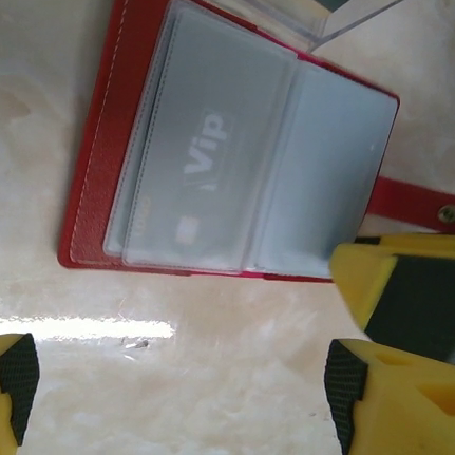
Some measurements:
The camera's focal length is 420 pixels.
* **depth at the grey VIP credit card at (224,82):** 16 cm
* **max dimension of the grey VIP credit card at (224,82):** 10 cm
